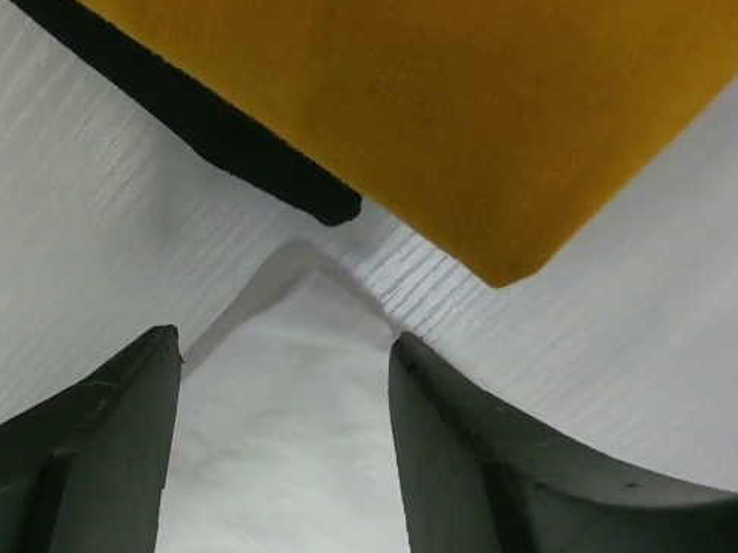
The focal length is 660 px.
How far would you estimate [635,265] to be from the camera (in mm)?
181

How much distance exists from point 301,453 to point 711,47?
150 millimetres

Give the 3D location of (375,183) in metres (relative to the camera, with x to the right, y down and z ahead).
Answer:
(0.001, -0.015, 0.106)

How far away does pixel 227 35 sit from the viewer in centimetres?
9.2

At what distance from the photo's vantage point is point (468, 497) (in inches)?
3.48

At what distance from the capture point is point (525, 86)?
90 millimetres

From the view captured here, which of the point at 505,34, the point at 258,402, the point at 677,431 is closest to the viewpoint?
the point at 505,34

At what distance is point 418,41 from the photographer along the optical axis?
89 millimetres

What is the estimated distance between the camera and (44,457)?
75mm

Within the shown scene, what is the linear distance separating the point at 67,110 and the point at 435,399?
10.6cm

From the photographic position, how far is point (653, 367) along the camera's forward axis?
19.6cm

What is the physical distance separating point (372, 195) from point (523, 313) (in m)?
0.087

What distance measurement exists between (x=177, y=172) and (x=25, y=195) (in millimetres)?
39

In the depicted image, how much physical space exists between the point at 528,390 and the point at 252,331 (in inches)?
3.16

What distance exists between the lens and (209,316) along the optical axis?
6.81 inches

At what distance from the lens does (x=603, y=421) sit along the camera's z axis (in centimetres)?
20.3

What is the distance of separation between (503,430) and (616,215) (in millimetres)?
98

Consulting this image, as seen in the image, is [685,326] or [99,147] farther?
[685,326]

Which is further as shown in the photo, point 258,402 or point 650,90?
point 258,402

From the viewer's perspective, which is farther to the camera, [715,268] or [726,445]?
[726,445]

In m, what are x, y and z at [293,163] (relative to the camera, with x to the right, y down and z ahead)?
(-0.016, -0.023, 0.133)

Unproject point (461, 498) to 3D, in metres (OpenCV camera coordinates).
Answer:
(0.012, 0.030, 0.092)

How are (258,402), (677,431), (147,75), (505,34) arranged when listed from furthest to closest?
(677,431)
(258,402)
(147,75)
(505,34)
